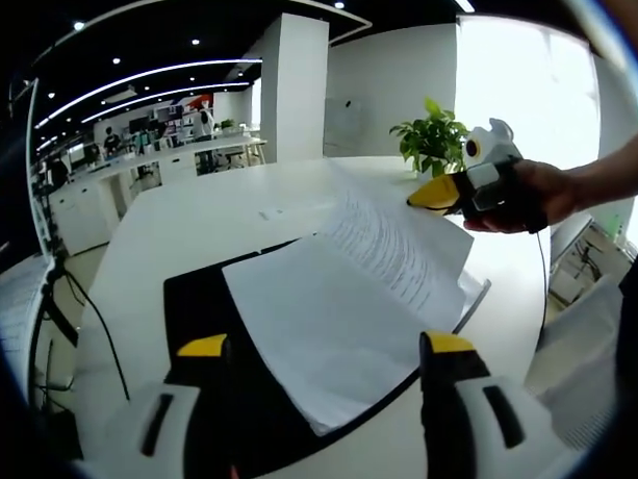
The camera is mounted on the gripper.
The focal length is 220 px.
Is it the case that the spot at (149, 256) lies farther from the camera than the spot at (390, 125)? (Y/N)
N

Give the depth of the spot at (204, 127) relative to the camera. Roughly is fine.
About 3524 mm

what depth is the spot at (273, 282) at
Roughly is fine.
About 317 mm

Please report the distance between the lens and the spot at (245, 323). Roughly is fine.
About 252 mm

